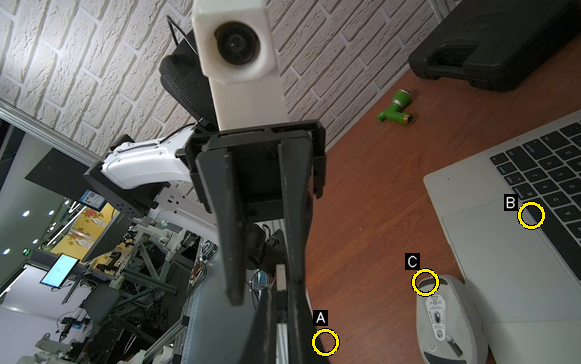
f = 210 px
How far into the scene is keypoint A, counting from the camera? Around 38.7 centimeters
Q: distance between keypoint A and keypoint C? Around 20.7 centimeters
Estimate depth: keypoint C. Around 29.4 centimeters
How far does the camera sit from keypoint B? Around 27.5 centimeters
